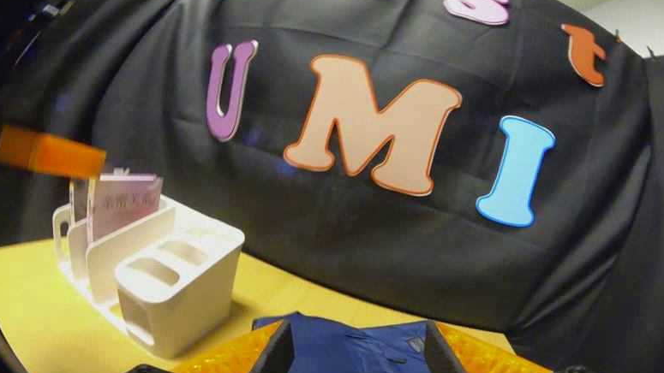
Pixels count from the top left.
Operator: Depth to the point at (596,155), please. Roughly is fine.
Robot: Around 47 cm.
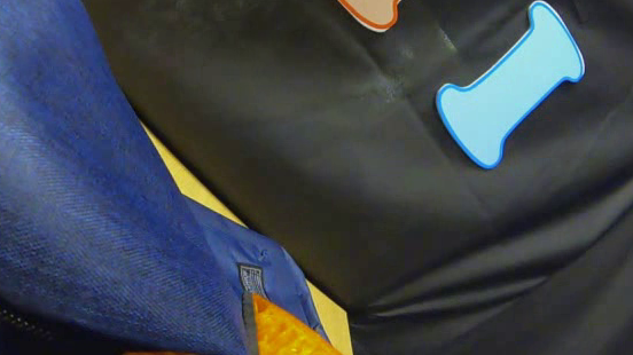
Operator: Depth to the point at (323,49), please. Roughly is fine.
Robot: Around 44 cm.
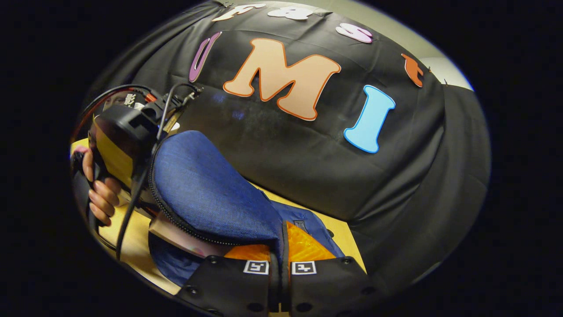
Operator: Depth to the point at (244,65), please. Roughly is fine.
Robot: Around 38 cm.
